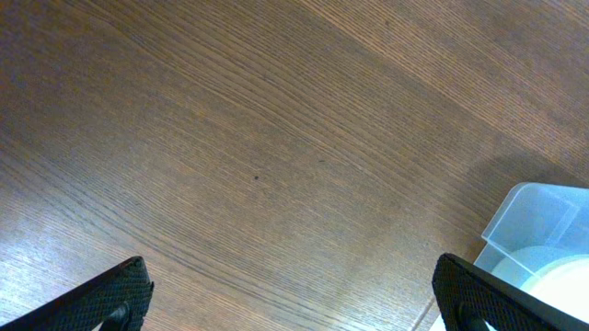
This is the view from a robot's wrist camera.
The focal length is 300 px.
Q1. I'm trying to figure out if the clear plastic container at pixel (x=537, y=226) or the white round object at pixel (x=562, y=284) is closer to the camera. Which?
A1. the white round object

